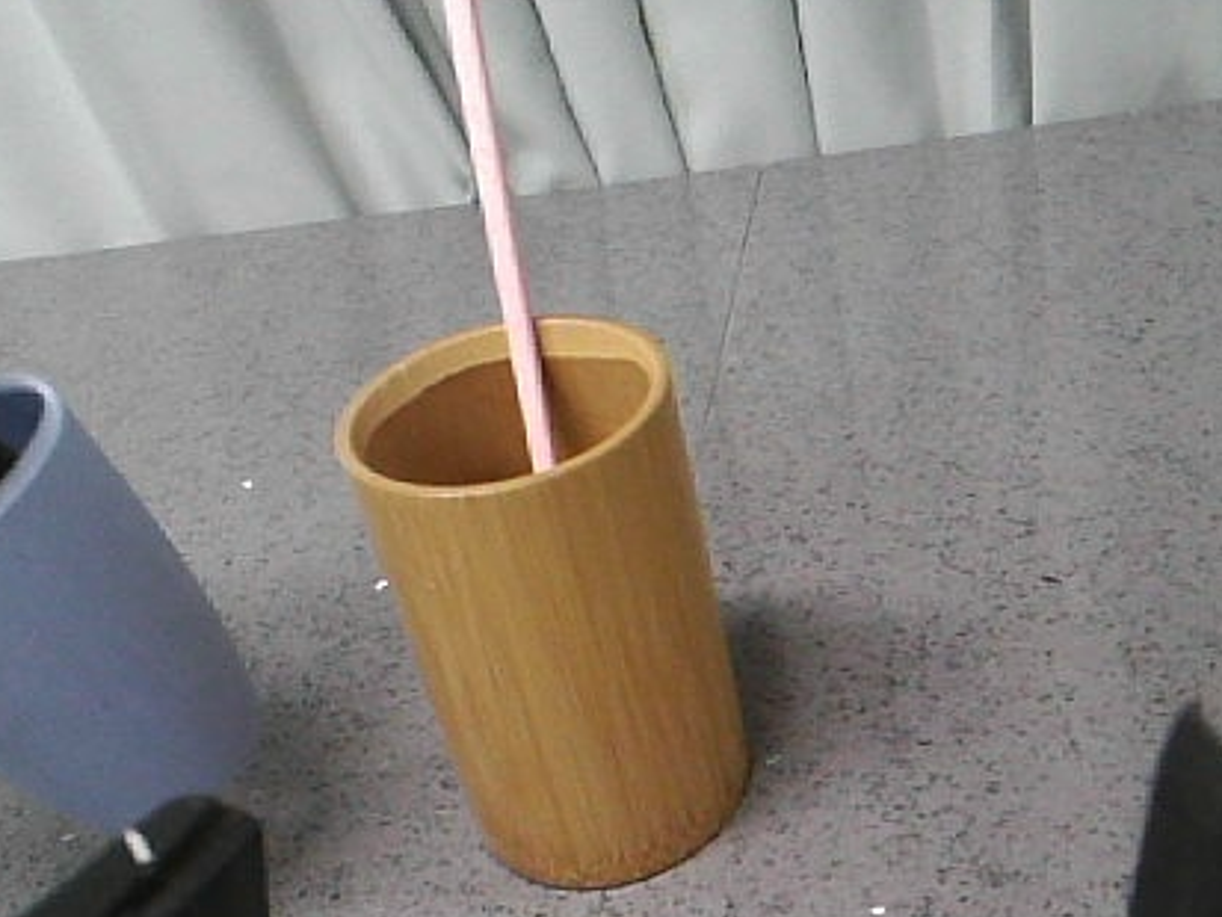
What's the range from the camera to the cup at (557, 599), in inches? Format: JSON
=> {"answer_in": 13.0}
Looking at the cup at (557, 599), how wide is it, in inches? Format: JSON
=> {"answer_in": 3.0}
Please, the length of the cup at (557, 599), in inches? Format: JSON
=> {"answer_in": 5.9}
